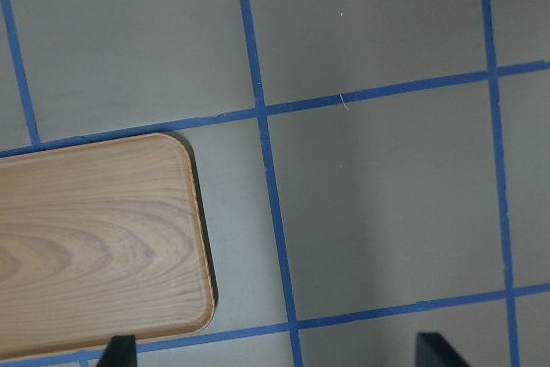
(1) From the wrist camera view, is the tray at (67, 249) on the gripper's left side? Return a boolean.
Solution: True
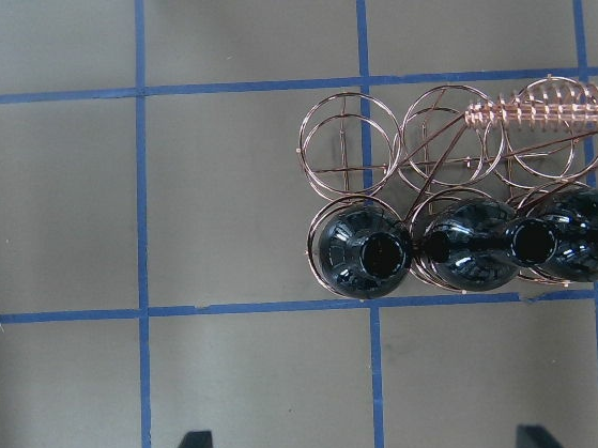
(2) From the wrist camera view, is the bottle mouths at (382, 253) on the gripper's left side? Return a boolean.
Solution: False
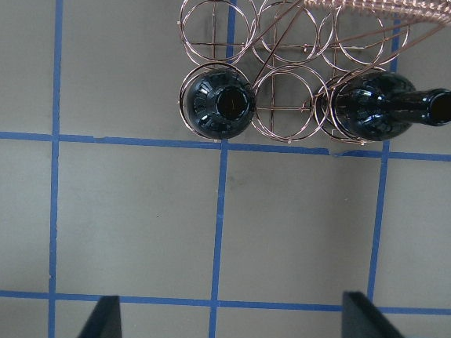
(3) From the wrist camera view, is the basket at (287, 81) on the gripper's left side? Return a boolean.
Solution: False
